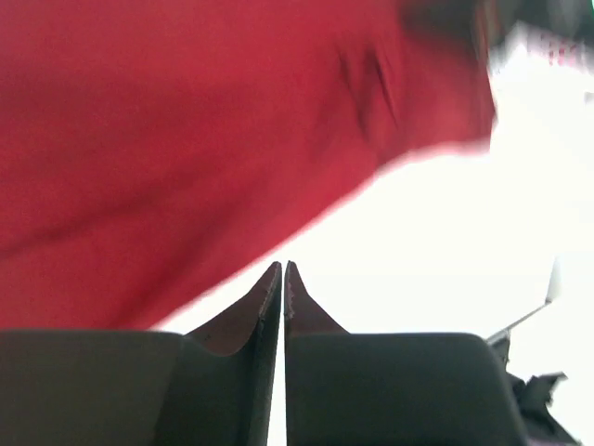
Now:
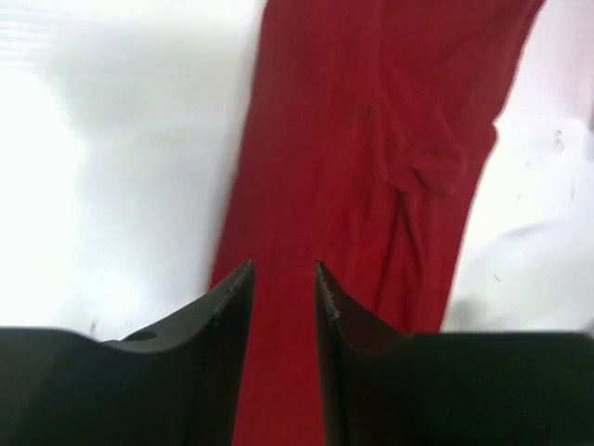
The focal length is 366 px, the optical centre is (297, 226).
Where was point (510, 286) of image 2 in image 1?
[466, 216]
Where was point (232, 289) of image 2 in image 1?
on the gripper
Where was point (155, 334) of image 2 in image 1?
on the gripper
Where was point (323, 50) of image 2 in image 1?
out of view
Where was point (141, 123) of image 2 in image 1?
out of view
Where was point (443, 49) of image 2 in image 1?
out of view
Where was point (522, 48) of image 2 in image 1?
out of view
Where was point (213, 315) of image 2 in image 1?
on the gripper
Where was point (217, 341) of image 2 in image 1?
on the gripper
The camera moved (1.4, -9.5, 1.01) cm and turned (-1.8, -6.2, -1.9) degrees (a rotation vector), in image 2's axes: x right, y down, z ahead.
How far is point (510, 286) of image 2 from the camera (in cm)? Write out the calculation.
Match in image 1: (466, 216)
Lens distortion: small
Corrected for the turn = (466, 216) rotated by (1.8, 6.2, 1.9) degrees = (517, 210)
Shift in y = 210 - 286 = -76 px
Pixels from centre = 210 - 226 = -16 px
Depth = (focal length * move down - pixels from centre * move ahead) / shift = (366 * (-9.5) - (-16) * 1.01) / (-76) = (-3477 - (-16.16)) / (-76) = -3460.84 / (-76) = 45.5 cm
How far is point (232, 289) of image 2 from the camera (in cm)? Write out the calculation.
Match in image 1: it moves with the camera, so can't triangulate
Depth ≈ 11.0 cm
